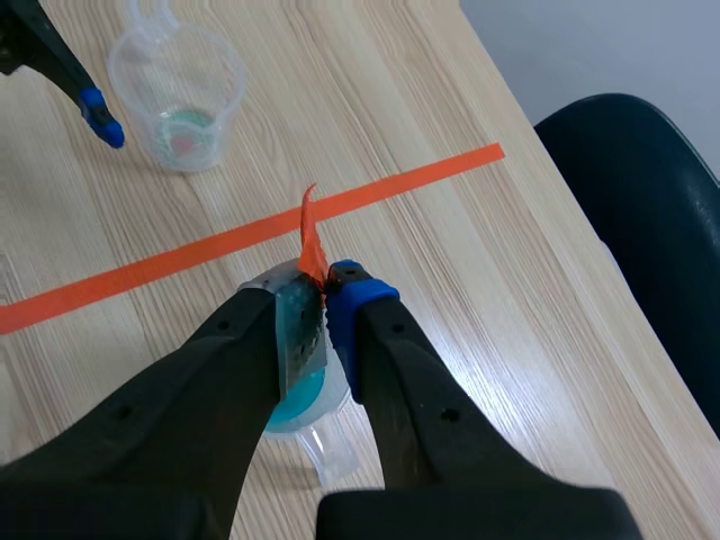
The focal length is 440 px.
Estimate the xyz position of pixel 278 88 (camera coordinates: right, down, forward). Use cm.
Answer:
(-9.0, -18.2, 44.3)

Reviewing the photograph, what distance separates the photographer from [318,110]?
0.450 meters

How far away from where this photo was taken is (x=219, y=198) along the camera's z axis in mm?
390

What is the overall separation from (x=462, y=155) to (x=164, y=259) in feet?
1.064

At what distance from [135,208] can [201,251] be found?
6.5cm

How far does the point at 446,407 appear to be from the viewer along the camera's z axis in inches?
2.70

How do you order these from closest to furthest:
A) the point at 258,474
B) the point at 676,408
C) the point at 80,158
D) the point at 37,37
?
the point at 37,37, the point at 258,474, the point at 80,158, the point at 676,408

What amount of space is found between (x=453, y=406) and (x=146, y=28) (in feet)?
1.231

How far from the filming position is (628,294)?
504 millimetres

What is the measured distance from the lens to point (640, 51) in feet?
2.991

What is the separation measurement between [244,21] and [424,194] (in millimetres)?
261

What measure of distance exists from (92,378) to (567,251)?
473 millimetres

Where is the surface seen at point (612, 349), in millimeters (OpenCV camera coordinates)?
(267, 89, 474)

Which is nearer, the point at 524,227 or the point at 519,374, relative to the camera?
the point at 519,374

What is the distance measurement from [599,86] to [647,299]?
694mm

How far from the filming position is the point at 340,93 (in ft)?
1.524

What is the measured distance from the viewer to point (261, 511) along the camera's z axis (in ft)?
1.068

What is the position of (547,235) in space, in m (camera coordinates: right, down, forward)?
(0.203, -0.036, 0.493)

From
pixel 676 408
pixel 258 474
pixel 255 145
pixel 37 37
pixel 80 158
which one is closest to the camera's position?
pixel 37 37

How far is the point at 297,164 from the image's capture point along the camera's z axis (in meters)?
0.423

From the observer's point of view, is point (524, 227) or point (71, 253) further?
point (524, 227)

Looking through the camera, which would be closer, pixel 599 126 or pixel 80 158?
pixel 80 158

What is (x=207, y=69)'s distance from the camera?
0.416 m
